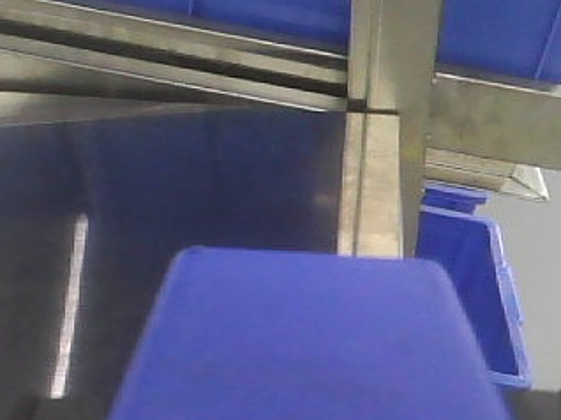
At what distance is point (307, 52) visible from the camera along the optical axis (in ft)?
2.25

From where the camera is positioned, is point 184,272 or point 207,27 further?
point 207,27

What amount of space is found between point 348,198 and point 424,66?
0.481ft

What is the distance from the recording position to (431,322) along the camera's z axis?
0.328ft

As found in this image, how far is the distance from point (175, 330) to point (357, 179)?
1.577 feet

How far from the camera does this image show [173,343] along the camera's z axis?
0.10m

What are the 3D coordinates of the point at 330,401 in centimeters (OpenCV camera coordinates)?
(0.5, 1.9, 8.6)

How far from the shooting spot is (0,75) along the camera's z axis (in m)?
0.68

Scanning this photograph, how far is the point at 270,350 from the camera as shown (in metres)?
0.10

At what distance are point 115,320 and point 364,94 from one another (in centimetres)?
29.8

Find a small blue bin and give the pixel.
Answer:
[466,286]

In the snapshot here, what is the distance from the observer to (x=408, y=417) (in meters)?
0.08

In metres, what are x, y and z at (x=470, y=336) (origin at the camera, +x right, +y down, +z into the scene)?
(0.022, 0.014, 0.100)

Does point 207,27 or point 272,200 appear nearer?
point 272,200

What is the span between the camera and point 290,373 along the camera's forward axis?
0.298 feet

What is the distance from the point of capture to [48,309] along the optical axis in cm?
45.2
